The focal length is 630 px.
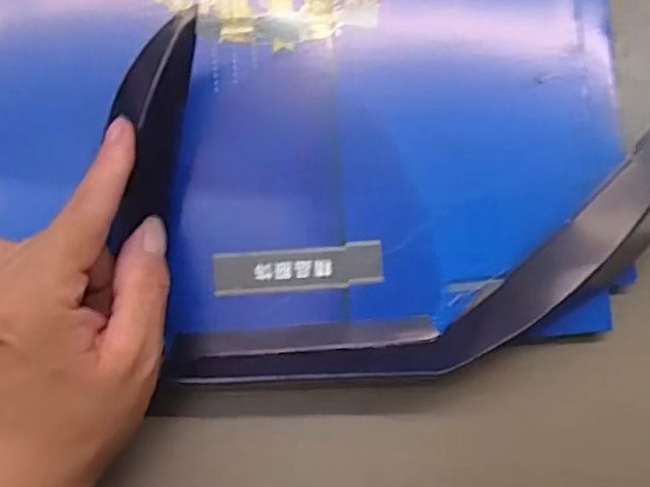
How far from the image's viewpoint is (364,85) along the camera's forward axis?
29.9 cm

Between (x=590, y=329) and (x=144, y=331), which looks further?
(x=590, y=329)

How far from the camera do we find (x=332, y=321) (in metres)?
0.287

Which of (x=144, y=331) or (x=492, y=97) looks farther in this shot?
(x=492, y=97)

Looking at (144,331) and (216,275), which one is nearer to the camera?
(144,331)

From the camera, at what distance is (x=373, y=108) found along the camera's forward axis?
0.297 metres

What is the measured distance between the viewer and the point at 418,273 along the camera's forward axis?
28.9cm

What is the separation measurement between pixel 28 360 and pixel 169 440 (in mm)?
83

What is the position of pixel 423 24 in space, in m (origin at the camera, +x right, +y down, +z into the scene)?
(0.047, -0.105, 0.300)

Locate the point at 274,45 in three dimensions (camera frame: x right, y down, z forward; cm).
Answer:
(-2.4, -9.4, 30.2)

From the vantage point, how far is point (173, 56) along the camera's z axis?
0.270m

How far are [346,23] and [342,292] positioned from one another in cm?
12.9

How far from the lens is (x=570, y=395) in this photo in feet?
0.990

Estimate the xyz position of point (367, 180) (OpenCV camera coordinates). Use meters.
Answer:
(0.020, -0.029, 0.296)

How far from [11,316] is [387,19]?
206 millimetres

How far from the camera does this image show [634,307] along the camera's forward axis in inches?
11.57

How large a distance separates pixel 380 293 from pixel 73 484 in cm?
14.6

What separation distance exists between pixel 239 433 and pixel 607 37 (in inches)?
10.16

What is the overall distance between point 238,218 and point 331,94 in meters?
0.074

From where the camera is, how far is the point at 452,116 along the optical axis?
294 mm

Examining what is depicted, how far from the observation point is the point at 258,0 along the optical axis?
0.303 m
